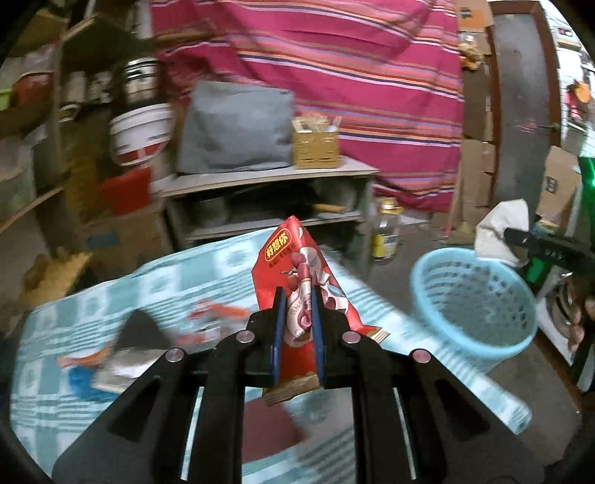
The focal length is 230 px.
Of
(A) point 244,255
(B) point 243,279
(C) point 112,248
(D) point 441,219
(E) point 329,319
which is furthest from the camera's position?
(D) point 441,219

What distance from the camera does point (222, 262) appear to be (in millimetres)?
419

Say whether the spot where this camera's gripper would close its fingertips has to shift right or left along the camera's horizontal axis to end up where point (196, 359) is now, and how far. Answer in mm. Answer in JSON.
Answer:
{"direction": "left", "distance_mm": 34}

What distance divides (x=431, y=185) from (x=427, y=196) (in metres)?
0.084

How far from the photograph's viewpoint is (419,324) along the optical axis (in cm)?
25.6

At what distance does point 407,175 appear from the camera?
123.6cm

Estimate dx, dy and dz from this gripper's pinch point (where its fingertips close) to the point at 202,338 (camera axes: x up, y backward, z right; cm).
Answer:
(-8.4, -10.6, -11.2)

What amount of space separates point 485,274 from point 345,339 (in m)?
0.458

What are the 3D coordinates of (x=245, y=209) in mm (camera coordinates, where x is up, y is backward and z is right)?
(123, -986, -224)

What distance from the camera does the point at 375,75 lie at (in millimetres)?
943

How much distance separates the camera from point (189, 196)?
82.7 cm

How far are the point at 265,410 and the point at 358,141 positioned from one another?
45.90 inches

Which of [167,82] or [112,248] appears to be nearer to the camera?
[112,248]

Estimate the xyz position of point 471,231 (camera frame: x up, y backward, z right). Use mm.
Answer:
(47, -1320, 1265)

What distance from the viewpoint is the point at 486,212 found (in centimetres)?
127.3

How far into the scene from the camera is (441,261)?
377 millimetres

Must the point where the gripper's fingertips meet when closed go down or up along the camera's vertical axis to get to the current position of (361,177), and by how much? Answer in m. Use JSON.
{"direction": "up", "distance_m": 0.256}

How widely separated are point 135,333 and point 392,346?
0.981 feet

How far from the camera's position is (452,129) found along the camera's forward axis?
3.774ft

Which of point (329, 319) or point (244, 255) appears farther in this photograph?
point (244, 255)

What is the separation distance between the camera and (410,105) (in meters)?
1.030

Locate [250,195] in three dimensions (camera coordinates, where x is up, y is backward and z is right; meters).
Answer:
(0.197, -1.045, -0.216)

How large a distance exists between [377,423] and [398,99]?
1367 mm

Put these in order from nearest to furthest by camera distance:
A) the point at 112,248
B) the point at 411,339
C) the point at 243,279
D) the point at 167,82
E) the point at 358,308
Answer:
1. the point at 411,339
2. the point at 358,308
3. the point at 243,279
4. the point at 112,248
5. the point at 167,82

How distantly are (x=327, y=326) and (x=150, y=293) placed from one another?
0.384 meters

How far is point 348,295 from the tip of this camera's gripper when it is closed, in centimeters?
21.5

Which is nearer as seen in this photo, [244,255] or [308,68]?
[244,255]
